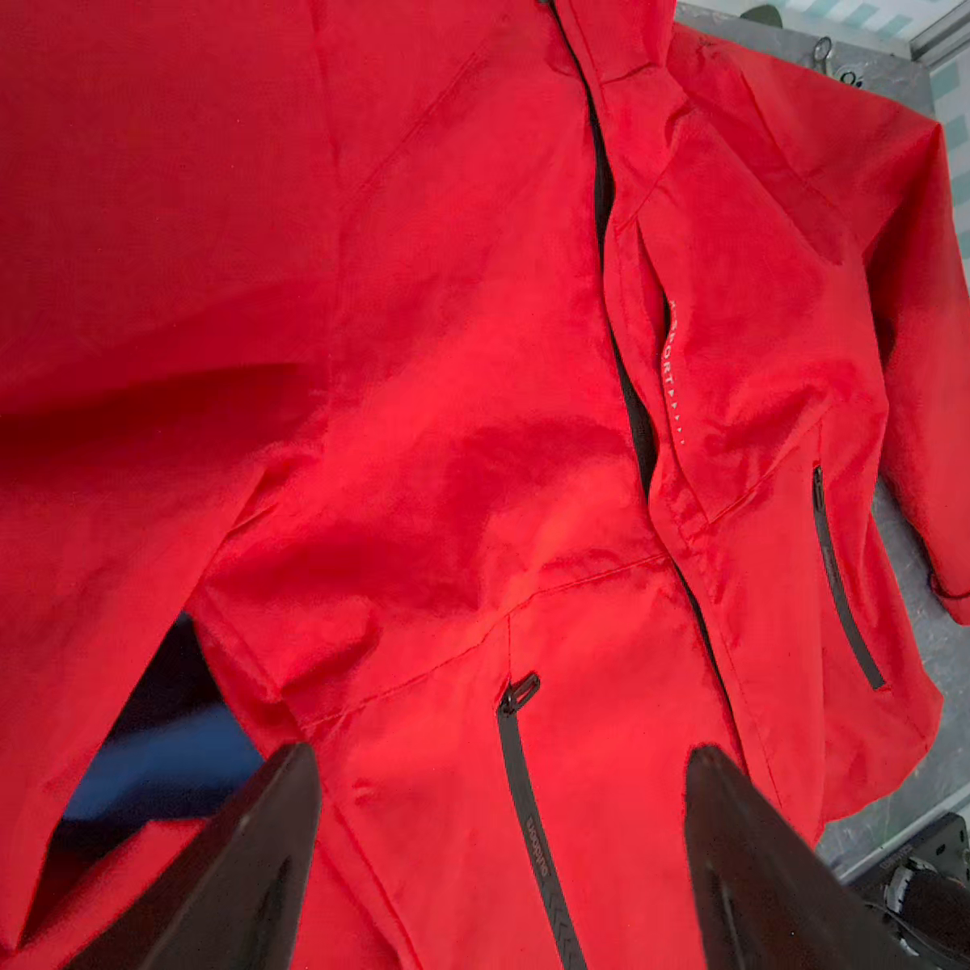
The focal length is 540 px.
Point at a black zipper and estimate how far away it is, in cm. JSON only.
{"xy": [821, 516], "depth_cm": 43.1}
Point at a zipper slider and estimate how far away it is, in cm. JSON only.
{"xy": [525, 689], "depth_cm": 28.2}
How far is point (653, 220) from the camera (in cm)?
35.6
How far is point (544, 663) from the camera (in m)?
0.29
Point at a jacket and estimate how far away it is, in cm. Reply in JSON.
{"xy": [438, 338], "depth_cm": 24.4}
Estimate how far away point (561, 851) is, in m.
0.28
